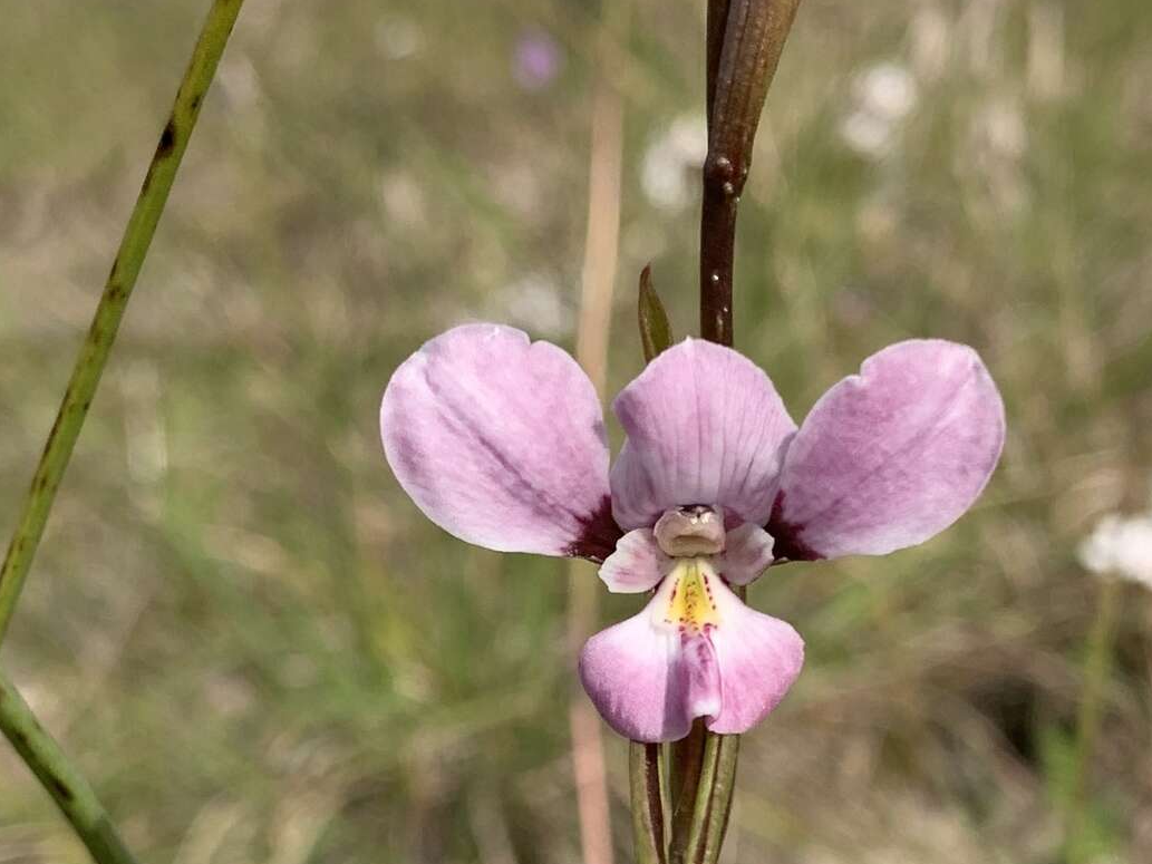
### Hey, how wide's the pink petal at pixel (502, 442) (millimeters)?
13 millimeters

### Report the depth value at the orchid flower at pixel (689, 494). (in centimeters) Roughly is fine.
13 centimeters

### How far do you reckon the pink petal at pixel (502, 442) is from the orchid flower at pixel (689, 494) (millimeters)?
13 millimeters

